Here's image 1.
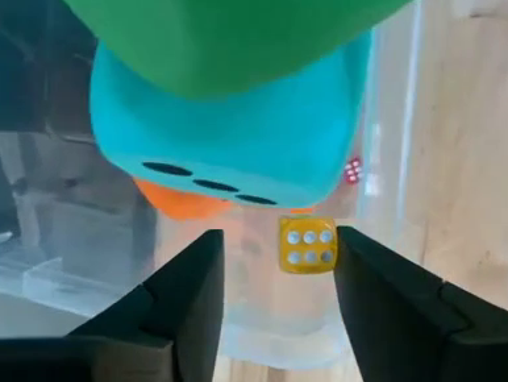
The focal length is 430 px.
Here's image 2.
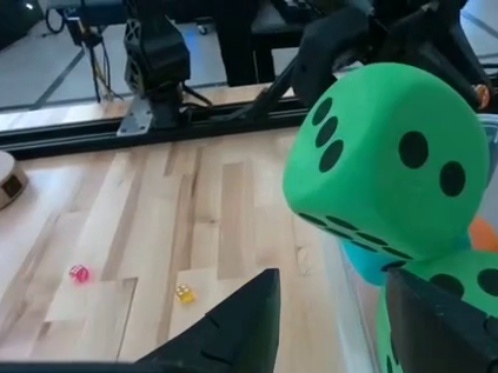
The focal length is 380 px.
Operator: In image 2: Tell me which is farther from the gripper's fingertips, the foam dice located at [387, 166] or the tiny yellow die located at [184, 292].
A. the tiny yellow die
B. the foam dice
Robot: A
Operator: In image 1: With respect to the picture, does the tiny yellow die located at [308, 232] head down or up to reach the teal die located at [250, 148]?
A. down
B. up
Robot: B
